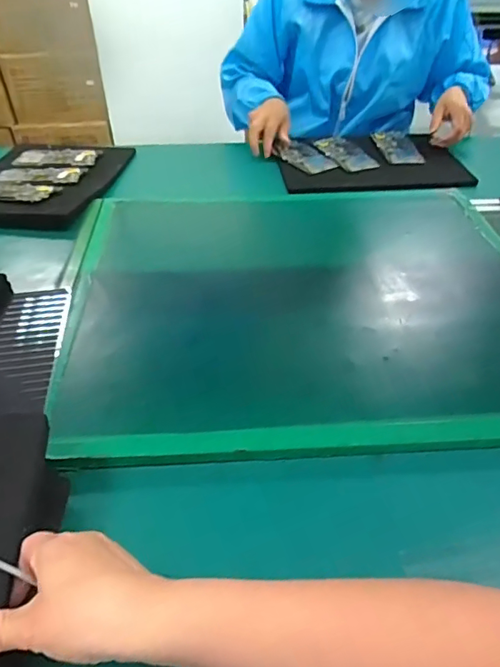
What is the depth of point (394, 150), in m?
1.03
